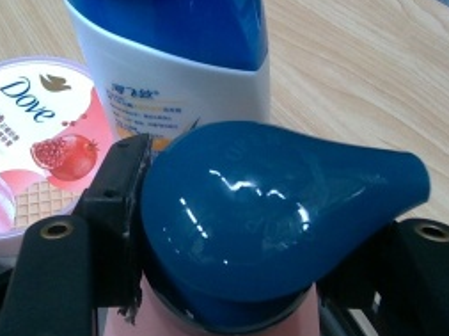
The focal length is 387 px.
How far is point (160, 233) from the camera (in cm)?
6.8
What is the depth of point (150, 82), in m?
0.104
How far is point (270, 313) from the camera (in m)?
0.074
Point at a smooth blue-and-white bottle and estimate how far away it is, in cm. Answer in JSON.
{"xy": [179, 34], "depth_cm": 9.2}
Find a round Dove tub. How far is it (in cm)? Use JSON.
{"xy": [7, 145], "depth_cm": 16.7}
